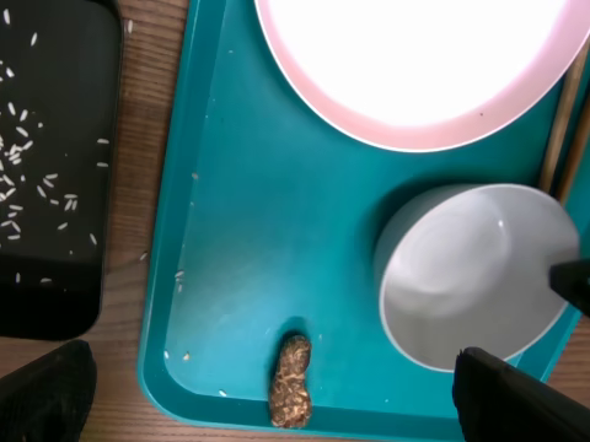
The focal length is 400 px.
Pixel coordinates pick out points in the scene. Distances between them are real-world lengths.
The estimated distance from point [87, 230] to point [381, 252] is 0.18 m.
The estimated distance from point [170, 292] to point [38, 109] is 0.13 m.
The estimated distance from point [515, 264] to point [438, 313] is 0.06 m.
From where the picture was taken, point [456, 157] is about 0.26 m away.
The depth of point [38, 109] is 0.21 m.
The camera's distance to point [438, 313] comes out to 0.28 m.
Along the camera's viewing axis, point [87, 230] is 0.23 m out.
